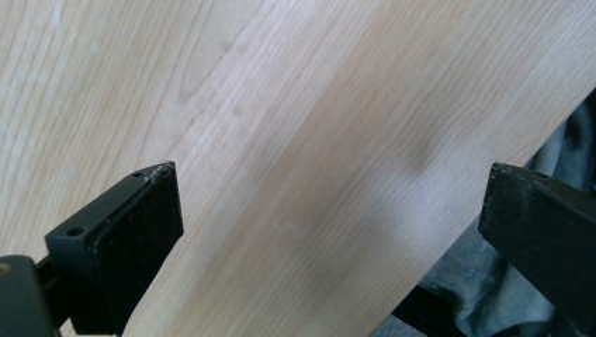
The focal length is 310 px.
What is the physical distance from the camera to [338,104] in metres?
0.120

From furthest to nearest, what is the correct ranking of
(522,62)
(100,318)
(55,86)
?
(55,86) → (522,62) → (100,318)

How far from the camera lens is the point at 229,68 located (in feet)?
0.396

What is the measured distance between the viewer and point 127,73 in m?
0.125

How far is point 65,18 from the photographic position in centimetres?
12.2

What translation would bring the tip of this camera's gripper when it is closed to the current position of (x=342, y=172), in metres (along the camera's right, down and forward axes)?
(0.008, -0.001, 0.016)

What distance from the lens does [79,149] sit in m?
0.137

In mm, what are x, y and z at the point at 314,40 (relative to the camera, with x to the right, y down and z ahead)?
(6, -49, 115)

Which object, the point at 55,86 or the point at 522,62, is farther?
the point at 55,86

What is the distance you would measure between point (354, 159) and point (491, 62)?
6.1cm

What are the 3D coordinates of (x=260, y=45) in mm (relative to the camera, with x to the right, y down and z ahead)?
(-14, -48, 118)

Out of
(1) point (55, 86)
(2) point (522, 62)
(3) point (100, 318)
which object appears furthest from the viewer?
(1) point (55, 86)

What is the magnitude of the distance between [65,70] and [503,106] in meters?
0.177

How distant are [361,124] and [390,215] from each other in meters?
0.041

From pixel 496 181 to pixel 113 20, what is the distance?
5.78 inches

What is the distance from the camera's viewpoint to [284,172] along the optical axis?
0.130 metres

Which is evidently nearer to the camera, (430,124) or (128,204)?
(128,204)

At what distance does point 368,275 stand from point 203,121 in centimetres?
10.0

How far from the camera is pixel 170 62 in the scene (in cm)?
12.2

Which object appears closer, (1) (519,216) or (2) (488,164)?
(1) (519,216)

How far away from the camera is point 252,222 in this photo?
0.138m

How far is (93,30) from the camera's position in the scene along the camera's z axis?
0.401 feet

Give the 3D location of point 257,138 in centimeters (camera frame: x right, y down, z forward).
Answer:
(-1.7, -1.3, 12.7)

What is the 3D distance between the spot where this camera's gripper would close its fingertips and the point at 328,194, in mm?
21

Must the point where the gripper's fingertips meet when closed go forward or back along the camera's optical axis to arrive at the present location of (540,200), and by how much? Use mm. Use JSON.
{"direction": "back", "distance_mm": 42}

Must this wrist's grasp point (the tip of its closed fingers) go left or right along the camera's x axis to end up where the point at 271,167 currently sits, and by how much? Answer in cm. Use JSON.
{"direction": "left", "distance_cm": 2.1}

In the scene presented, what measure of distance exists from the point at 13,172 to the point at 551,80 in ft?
0.761
